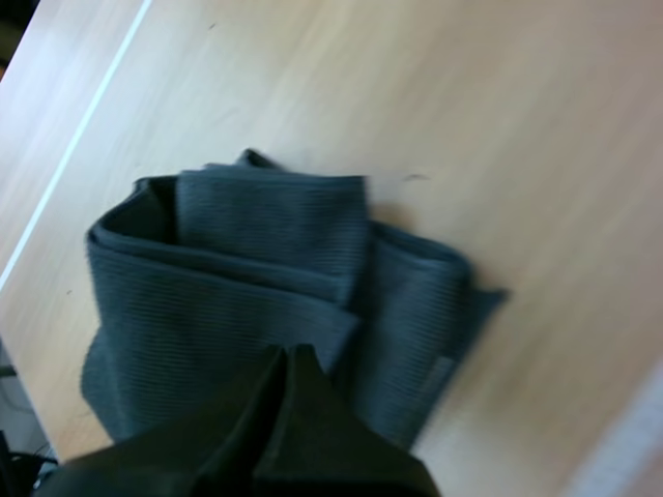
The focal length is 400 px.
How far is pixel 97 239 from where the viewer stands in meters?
0.18

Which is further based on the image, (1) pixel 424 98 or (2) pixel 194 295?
(1) pixel 424 98

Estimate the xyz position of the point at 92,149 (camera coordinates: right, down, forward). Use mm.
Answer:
(-230, -97, 377)

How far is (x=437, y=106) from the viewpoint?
0.22 metres

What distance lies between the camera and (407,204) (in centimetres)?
21.7

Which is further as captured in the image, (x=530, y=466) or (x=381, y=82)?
(x=381, y=82)

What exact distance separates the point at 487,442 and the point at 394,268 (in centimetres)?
8.7

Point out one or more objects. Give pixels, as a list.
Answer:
- wedge (287, 357)

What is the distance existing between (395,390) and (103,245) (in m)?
0.15

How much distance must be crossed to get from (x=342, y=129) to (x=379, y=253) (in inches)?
3.63

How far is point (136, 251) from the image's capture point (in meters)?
0.18

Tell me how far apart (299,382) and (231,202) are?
13.7cm

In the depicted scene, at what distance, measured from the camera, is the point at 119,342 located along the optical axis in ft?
0.59

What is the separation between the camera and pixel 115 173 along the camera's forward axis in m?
0.35

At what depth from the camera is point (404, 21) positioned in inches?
9.58

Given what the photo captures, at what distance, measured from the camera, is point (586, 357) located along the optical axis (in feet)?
0.54

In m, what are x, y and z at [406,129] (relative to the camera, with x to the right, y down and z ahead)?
(0.040, -0.069, 0.227)
